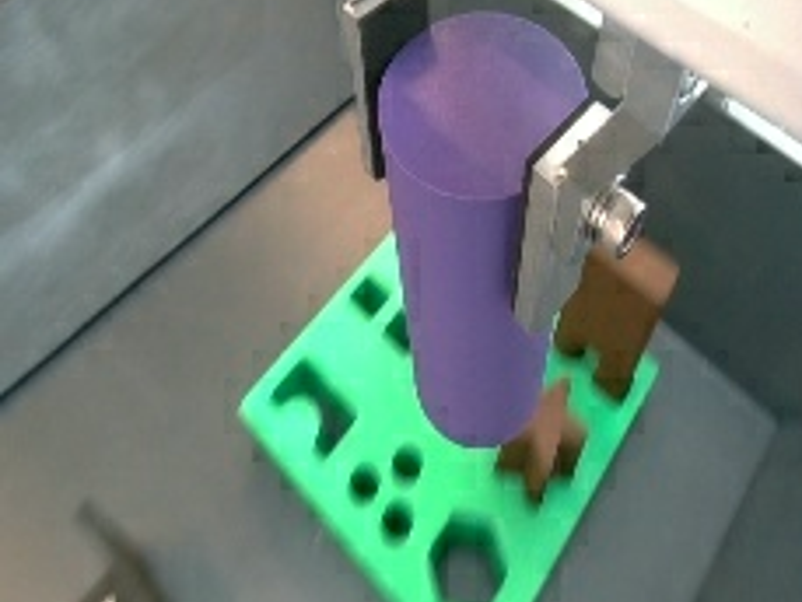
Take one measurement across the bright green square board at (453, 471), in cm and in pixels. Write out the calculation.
Real size ~ 23.9 cm
Opposite edges: (269, 371), (570, 535)
Size in pixels = sqrt((570 - 269)**2 + (535 - 371)**2) = 343 px
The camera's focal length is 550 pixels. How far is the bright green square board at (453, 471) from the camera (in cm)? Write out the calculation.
Depth = focal length * real size / size in pixels = 550 * 23.9 / 343 = 38.3 cm
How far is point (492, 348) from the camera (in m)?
0.160
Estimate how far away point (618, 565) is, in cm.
41.0
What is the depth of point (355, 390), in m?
0.415
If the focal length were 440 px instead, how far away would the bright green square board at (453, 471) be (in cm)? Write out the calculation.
Depth = focal length * real size / size in pixels = 440 * 23.9 / 343 = 30.7 cm
